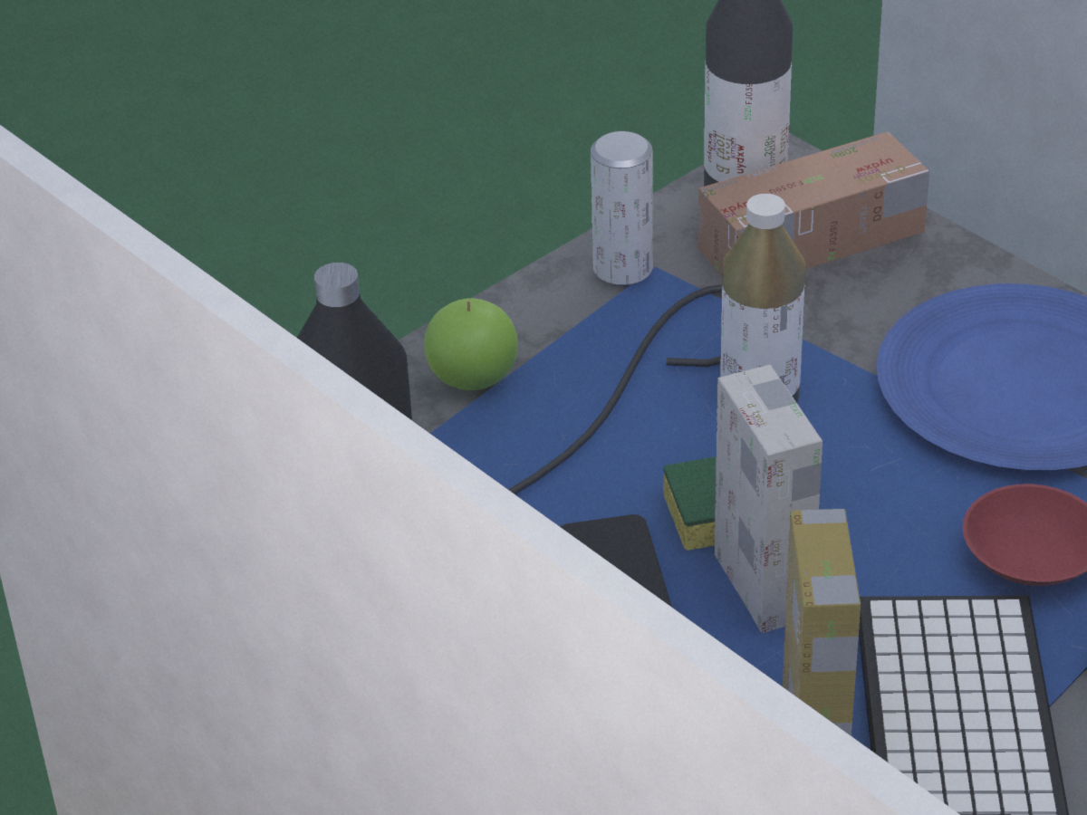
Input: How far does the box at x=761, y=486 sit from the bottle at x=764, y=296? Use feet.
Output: Approx. 0.8 feet
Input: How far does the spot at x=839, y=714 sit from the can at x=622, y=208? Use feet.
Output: Approx. 2.0 feet
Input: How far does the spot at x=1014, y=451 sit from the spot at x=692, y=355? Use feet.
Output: Approx. 1.0 feet
